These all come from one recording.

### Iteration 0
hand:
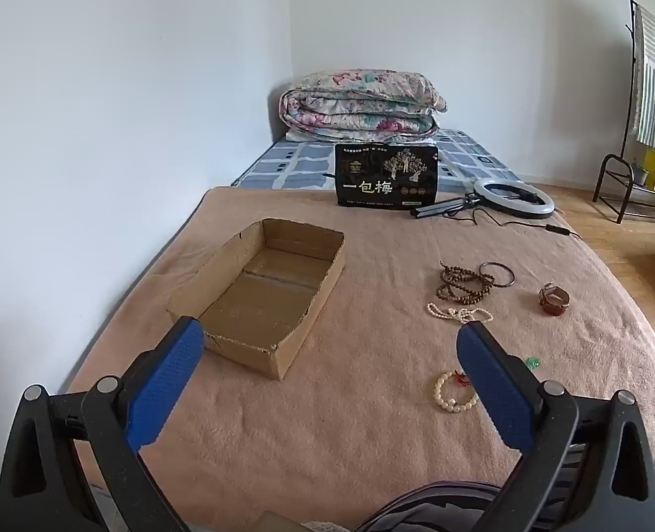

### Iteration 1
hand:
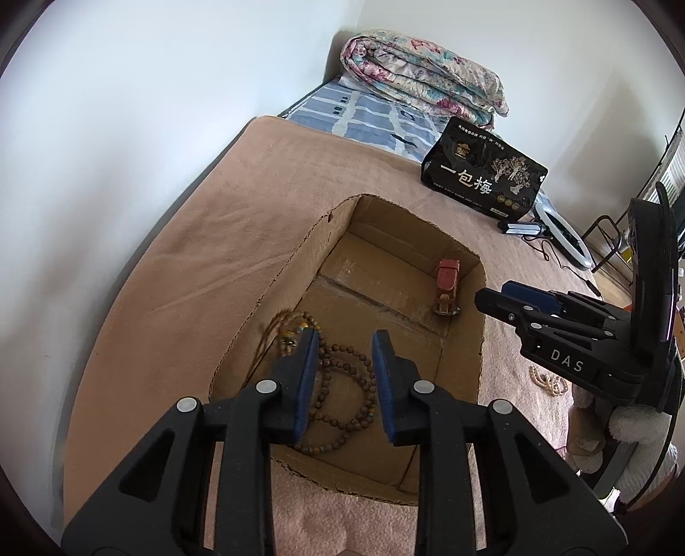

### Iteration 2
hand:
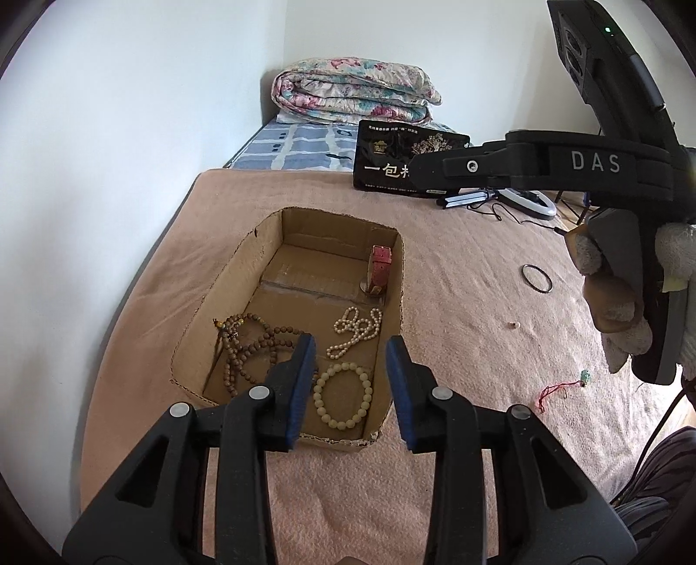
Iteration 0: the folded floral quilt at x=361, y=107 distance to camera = 1202 mm.
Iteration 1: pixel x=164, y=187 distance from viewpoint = 262 mm.
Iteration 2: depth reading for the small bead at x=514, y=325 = 312 mm.
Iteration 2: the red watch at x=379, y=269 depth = 286 mm.
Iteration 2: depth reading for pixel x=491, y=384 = 248 mm.
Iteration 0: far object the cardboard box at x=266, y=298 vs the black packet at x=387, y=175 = The black packet.
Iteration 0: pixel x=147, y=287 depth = 474 mm.
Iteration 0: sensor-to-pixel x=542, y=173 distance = 1698 mm.
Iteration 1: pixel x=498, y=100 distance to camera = 782 mm.
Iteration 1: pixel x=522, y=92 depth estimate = 1051 mm.
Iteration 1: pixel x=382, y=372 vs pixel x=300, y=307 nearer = Pixel x=382, y=372.
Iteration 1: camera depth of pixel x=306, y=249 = 226 mm.
